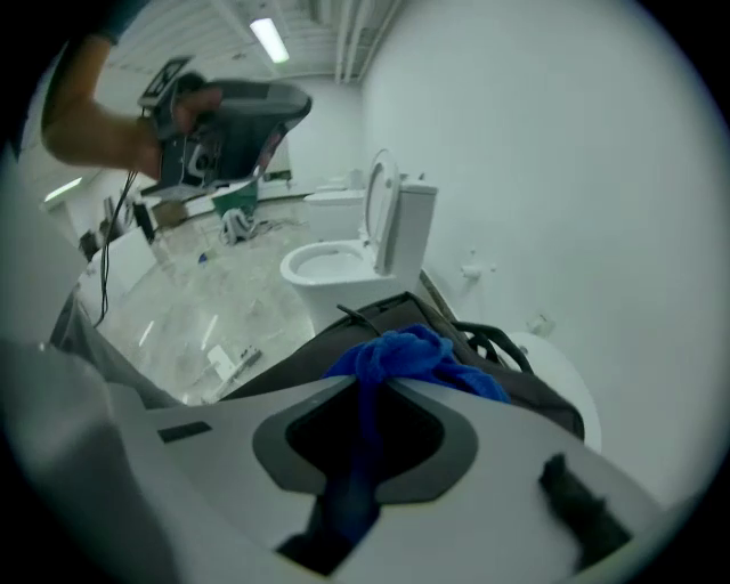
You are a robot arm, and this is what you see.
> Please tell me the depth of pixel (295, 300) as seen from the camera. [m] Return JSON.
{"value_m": 1.13}
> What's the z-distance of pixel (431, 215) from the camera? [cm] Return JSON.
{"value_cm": 52}
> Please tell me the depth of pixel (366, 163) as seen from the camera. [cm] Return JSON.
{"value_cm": 268}
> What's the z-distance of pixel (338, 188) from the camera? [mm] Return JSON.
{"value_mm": 1982}
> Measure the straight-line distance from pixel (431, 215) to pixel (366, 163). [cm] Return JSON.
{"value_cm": 301}
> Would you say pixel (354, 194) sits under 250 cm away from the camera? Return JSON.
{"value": true}
